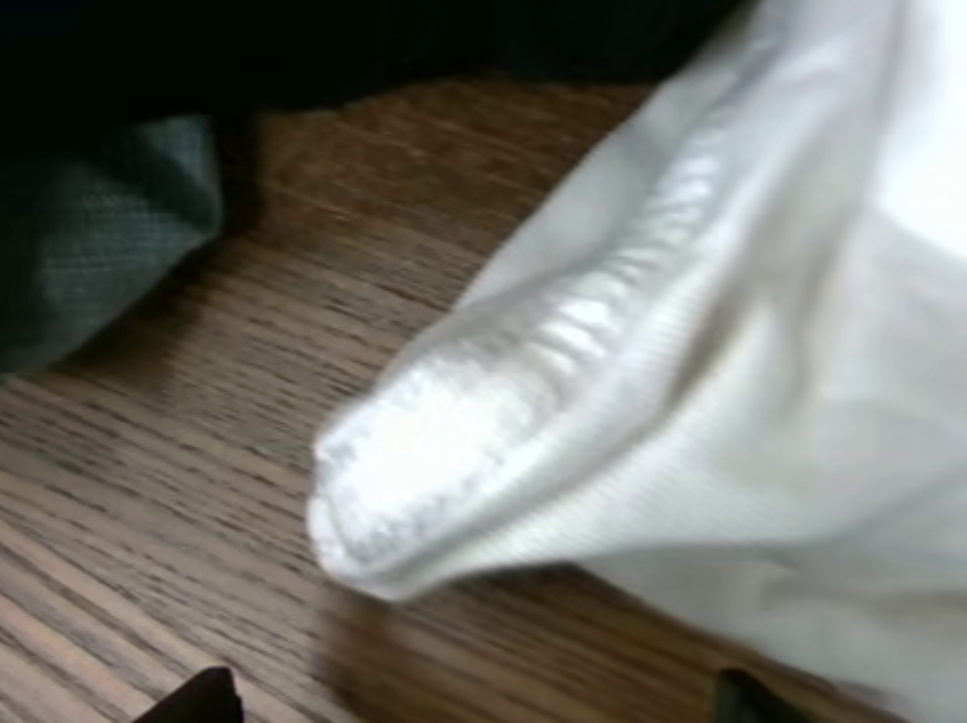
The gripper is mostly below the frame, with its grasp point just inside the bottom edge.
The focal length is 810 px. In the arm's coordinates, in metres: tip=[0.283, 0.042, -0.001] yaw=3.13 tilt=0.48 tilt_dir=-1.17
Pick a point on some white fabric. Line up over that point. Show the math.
White fabric: pixel (841, 381)
Where the gripper would land: (490, 679)
Error right in the picture ≈ 0.039 m
Error up in the picture ≈ 0.038 m
Picture right, in the arm's axes = (cos(yaw), sin(yaw)) = (cos(3.13), sin(3.13)) = (-1.000, 0.012)
Picture up, in the arm's axes = (-sin(yaw), cos(yaw)) = (-0.012, -1.000)
Move = error right × picture right + error up × picture up = 0.039 × (-1.000, 0.012) + 0.038 × (-0.012, -1.000) = (-0.039, -0.038) m
Target = tip + move = (0.283, 0.042) + (-0.039, -0.038) = (0.244, 0.004) m
Length of the move = √((-0.039)² + (-0.038)²) = 0.054 m
Lined up already (within 0.02 m)? 0.054 ≥ 0.02, so no
